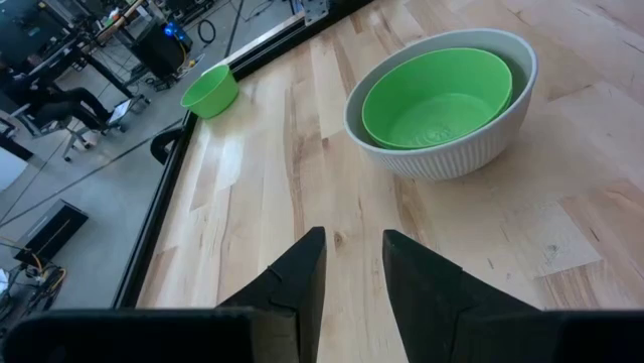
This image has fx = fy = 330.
How far forward until the jaws are level with the green bowl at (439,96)? A rough figure will do. Say it as you would aloud.
=> Two hundred thirty-one millimetres.
Q: Based on the wrist camera image, which vertical direction must the end effector shift to point directly at the green bowl?
=> Up.
Tell me the sideways distance I'd have to cover to line up with the green bowl. A rough figure will do. Say it as you would aloud.
=> Right one hundred one millimetres.
